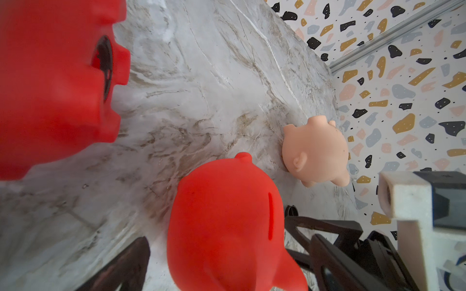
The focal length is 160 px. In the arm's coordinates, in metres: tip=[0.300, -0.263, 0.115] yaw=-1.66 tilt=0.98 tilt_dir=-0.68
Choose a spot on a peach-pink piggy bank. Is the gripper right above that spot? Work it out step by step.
Peach-pink piggy bank: at (314, 149)
Spot straight below the gripper: (167, 226)
Gap right in the image ≈ 0.190 m
Gap up in the image ≈ 0.095 m
Image right, in the arm's axes = (cos(yaw), sin(yaw)) = (cos(-1.66), sin(-1.66)) = (-0.089, -0.996)
Image up, in the arm's axes = (-sin(yaw), cos(yaw)) = (0.996, -0.089)
Move = gap right × image right + gap up × image up = 0.190 × (-0.089, -0.996) + 0.095 × (0.996, -0.089) = (0.078, -0.198) m
Goal = tip + move = (0.300, -0.263) + (0.078, -0.198) = (0.378, -0.461) m
Distance to move = √(0.078² + (-0.198)²) = 0.213 m
Lined up (within 0.02 m)? 0.213 ≥ 0.02, so no
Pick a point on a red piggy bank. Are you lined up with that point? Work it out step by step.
Red piggy bank: at (63, 61)
Spot straight below the gripper: (167, 226)
Gap right in the image ≈ -0.086 m
Gap up in the image ≈ 0.078 m
Image right, in the arm's axes = (cos(yaw), sin(yaw)) = (cos(-1.66), sin(-1.66)) = (-0.089, -0.996)
Image up, in the arm's axes = (-sin(yaw), cos(yaw)) = (0.996, -0.089)
Move = gap right × image right + gap up × image up = -0.086 × (-0.089, -0.996) + 0.078 × (0.996, -0.089) = (0.085, 0.079) m
Goal = tip + move = (0.300, -0.263) + (0.085, 0.079) = (0.385, -0.184) m
Distance to move = √(0.085² + 0.079²) = 0.116 m
Lined up (within 0.02 m)? 0.116 ≥ 0.02, so no
